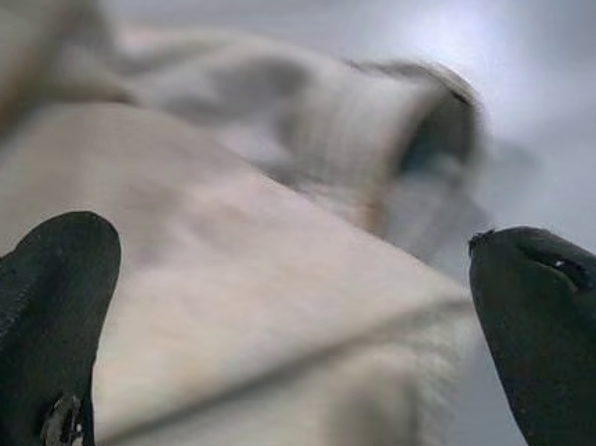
Operator: Is the spot at (480, 244) in excess of 4.5 centimetres from the lens?
Robot: yes
Operator: How much distance separates the camera from the spot at (477, 269), in centimetres?
Robot: 10.3
Operator: How far back from the lens is the spot at (570, 399), in centimetres?
Robot: 7.6
Operator: Which is closer: the spot at (531, 209), the spot at (209, 370)?
Robot: spot at (209, 370)
Operator: Is the spot at (183, 135) nearer than 50 centimetres to the camera or not?
Robot: yes
